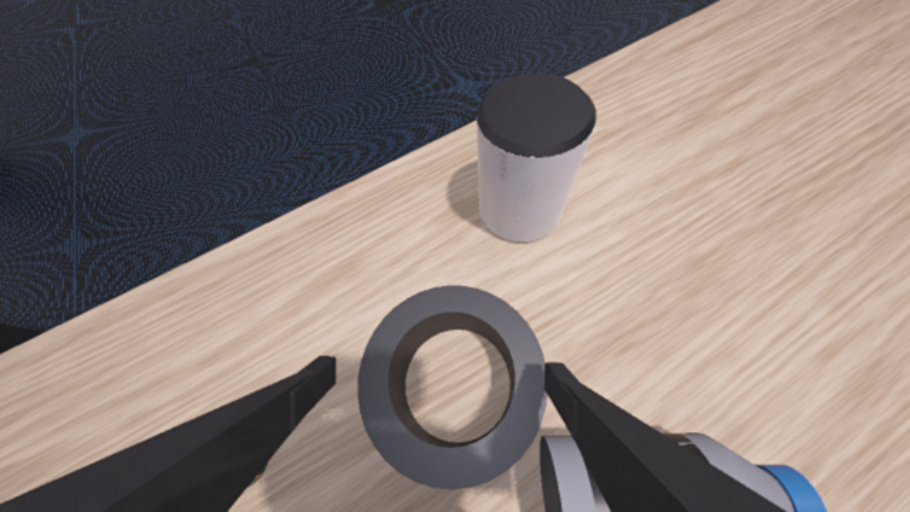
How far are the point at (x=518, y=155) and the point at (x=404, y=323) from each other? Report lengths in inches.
4.9 inches

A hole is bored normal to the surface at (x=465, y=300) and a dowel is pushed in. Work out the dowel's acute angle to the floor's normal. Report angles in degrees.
0 degrees

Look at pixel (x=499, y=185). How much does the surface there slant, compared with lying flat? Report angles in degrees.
90 degrees

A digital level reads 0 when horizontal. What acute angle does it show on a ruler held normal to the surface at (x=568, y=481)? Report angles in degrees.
66 degrees

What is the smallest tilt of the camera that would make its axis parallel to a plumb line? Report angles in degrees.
27 degrees

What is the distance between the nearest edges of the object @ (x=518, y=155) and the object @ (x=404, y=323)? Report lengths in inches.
2.6 inches

